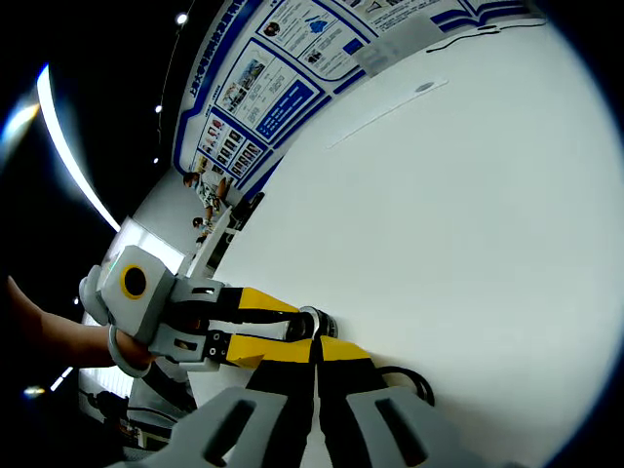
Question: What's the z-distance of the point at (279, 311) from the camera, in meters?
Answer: 0.142 meters

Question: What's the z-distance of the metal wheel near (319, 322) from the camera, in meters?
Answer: 0.128 meters

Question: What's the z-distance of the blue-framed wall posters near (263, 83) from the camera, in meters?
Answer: 1.754 meters

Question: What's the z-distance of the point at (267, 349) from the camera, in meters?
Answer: 0.120 meters

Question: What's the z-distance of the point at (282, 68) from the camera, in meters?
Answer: 1.561 meters

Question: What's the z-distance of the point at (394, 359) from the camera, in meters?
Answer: 0.095 meters

